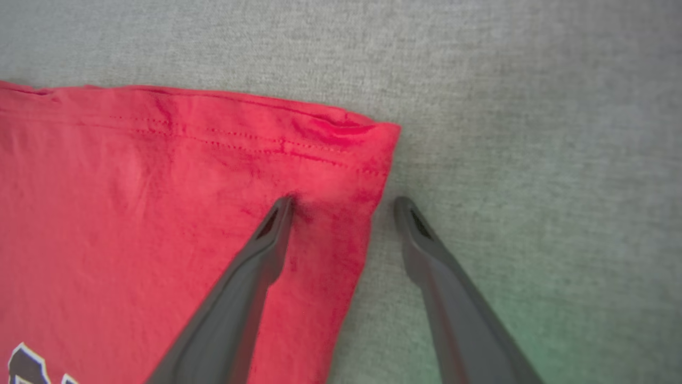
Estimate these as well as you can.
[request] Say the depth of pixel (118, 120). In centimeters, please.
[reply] 12.0
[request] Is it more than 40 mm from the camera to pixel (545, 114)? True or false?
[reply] true
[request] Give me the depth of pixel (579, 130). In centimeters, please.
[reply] 8.1
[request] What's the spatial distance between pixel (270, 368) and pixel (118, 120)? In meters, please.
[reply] 0.132
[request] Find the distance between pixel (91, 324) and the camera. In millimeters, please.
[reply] 125
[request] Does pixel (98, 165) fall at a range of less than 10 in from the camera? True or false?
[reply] true
